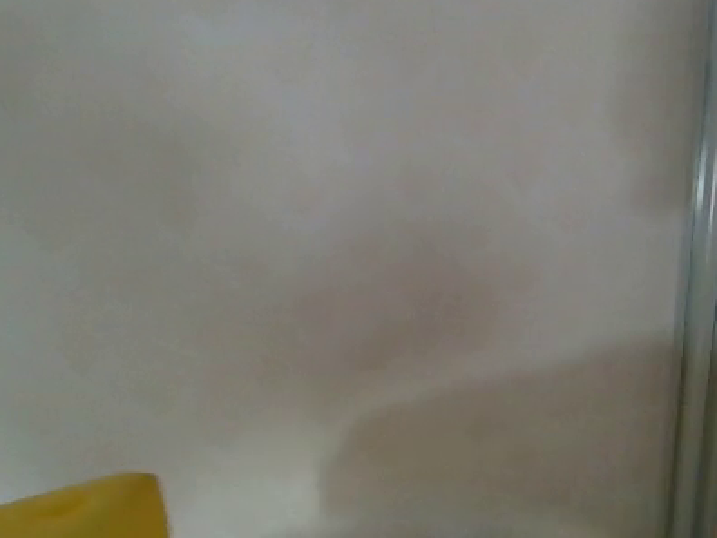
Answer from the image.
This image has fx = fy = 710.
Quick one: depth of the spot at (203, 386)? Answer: 0.430 meters.
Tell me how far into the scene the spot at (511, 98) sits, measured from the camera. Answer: 0.385 meters.
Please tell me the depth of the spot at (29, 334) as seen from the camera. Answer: 0.400 meters.
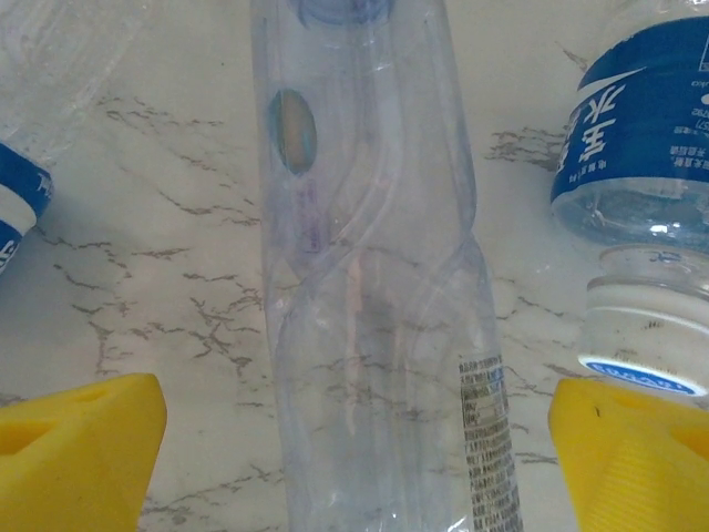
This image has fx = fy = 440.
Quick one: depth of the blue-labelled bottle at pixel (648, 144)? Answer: 0.104 meters.
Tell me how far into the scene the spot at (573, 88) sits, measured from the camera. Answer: 0.164 meters.
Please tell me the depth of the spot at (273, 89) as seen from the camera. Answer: 0.147 meters.
